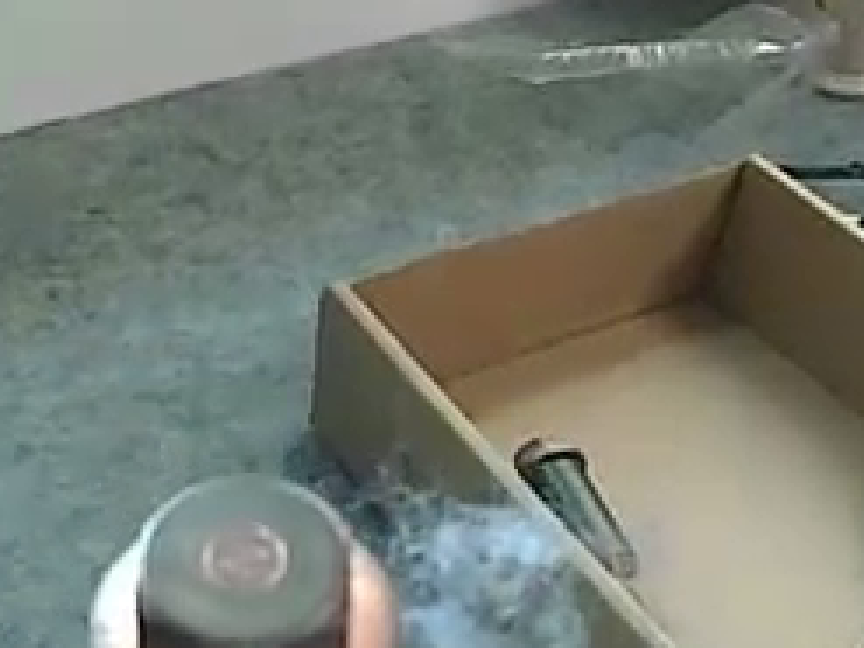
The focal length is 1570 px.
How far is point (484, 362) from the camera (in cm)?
46.2
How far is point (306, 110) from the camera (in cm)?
57.5
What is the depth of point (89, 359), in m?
0.462
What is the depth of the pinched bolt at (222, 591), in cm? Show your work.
Actual size ≈ 1.5 cm
Endpoints: (138, 591), (348, 591)
Size in pixels = 348 - 138 = 210 px
Distance = focal length · actual size / size in pixels = 1570 · 1.5 / 210 = 11.2 cm
